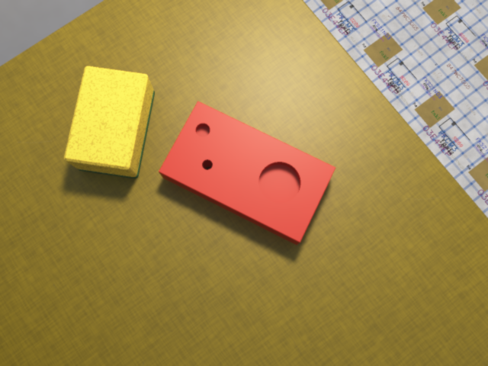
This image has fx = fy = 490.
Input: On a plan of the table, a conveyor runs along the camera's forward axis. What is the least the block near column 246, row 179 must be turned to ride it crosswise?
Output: 27 degrees
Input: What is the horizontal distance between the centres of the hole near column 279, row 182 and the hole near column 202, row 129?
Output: 8 cm
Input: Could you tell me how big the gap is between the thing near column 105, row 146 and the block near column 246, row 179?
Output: 2 cm
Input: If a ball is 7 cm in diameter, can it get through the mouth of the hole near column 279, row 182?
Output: no
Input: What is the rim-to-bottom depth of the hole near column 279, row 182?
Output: 1 cm
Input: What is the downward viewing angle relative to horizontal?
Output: 78 degrees
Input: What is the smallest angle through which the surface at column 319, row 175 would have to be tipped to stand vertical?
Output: 90 degrees
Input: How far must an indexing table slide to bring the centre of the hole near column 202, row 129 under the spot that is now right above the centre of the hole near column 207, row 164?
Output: 3 cm
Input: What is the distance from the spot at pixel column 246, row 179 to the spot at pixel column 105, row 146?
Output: 12 cm
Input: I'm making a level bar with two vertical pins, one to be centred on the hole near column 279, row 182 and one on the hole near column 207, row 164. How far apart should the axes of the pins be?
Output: 6 cm
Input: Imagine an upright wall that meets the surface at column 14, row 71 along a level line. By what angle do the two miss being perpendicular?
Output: 0 degrees
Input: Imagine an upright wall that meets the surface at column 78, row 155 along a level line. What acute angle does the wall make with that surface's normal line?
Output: 0 degrees
